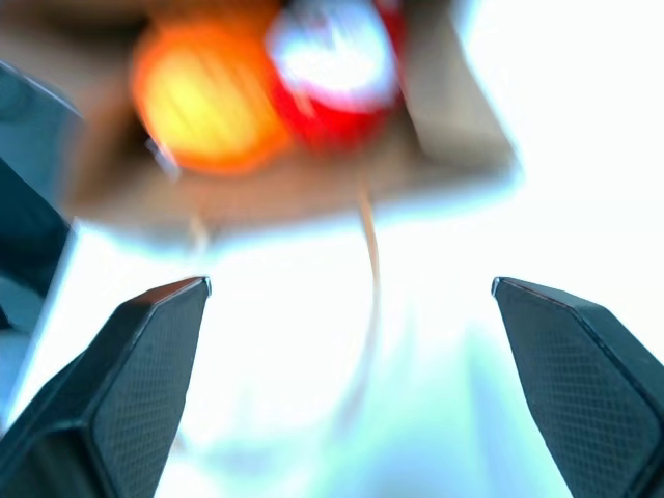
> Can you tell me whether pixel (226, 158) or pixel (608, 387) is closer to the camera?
Pixel (608, 387)
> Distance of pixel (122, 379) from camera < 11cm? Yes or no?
Yes
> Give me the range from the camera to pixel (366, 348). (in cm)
~15cm
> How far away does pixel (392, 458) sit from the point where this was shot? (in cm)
~13cm
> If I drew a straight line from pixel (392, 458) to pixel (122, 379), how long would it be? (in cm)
~9cm
